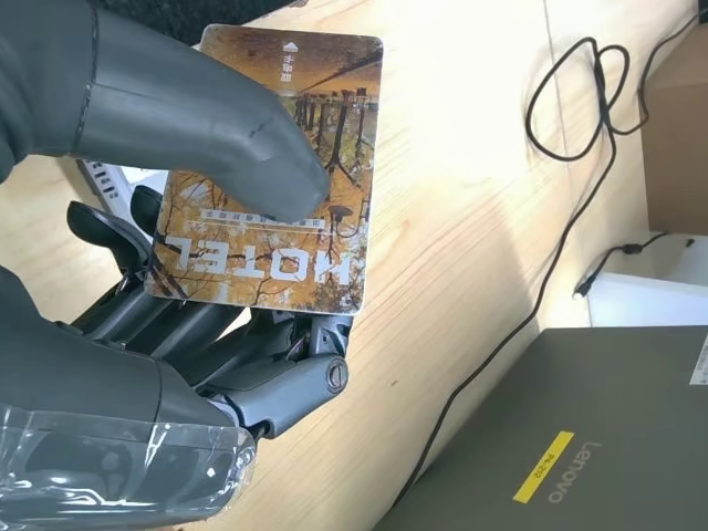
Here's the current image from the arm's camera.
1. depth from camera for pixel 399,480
425 mm
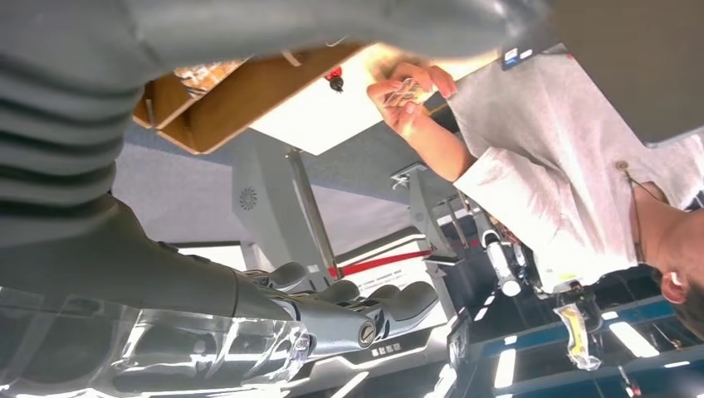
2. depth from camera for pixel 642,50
238 mm
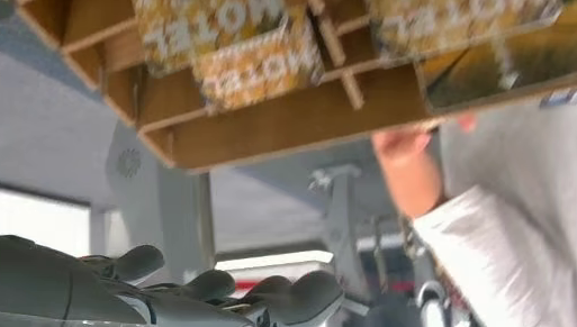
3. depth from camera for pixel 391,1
174 mm
